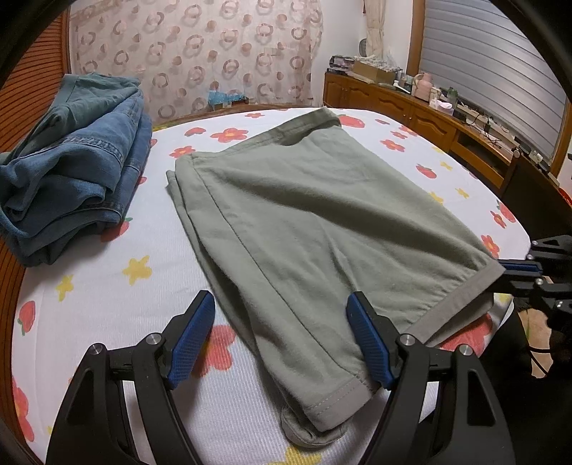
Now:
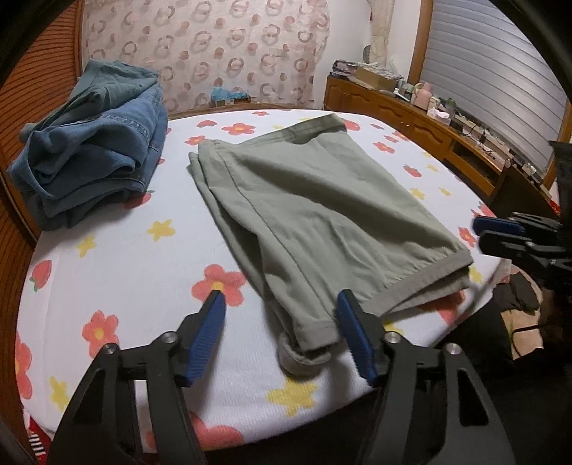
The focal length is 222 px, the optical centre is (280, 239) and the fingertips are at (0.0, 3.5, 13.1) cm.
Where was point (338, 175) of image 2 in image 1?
[337, 179]
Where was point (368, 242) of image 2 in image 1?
[381, 265]
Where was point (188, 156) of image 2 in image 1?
[166, 175]
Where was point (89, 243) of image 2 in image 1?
[67, 284]
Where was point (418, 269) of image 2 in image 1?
[448, 292]
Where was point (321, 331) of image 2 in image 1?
[334, 406]
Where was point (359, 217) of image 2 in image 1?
[366, 232]
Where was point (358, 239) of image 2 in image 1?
[368, 262]
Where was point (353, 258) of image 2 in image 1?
[363, 290]
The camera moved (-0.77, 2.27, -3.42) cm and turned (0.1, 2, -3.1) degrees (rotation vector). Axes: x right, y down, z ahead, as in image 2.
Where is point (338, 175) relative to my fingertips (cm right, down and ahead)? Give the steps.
Match in image 1: (337, 179)
Lens distortion: too large to triangulate
Estimated depth: about 20.2 cm
Right of the camera: about 5.6 cm
Down from the camera: about -6.2 cm
From the fingertips = (right, down, depth) - fingertips = (5.6, -6.2, 20.2) - (0.0, 3.5, 13.1) = (5.6, -9.7, 7.1) cm
Between the fingers? no
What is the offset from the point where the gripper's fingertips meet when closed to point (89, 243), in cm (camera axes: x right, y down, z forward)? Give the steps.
Match in image 1: (67, 284)
Lens distortion: too large to triangulate
Estimated depth: about 13.9 cm
Right of the camera: about -16.6 cm
Down from the camera: about 0.3 cm
From the fingertips = (right, down, depth) - fingertips = (-16.6, 0.3, 13.9) - (0.0, 3.5, 13.1) = (-16.6, -3.2, 0.8) cm
Between the fingers? no
